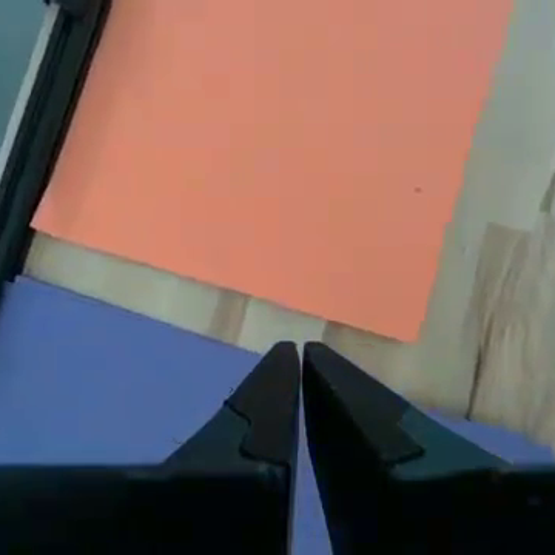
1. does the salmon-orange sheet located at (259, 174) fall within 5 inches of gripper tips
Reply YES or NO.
NO
